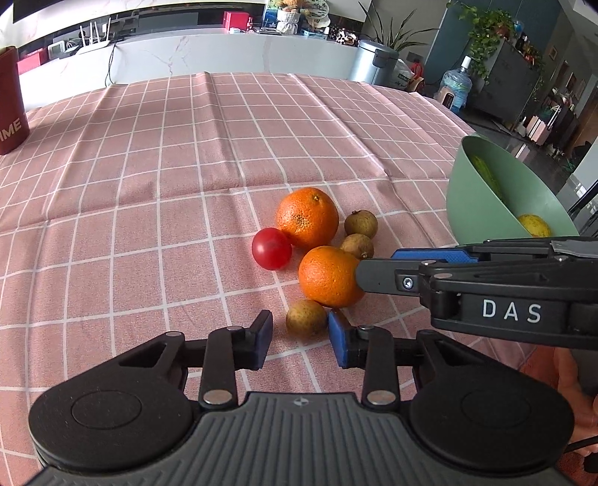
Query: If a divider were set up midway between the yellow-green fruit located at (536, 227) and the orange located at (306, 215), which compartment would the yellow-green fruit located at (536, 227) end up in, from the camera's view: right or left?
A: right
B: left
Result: A
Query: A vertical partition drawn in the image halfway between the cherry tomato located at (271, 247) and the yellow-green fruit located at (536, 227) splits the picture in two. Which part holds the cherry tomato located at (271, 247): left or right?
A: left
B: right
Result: A
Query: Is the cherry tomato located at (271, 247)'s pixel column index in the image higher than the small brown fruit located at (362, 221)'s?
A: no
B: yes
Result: A
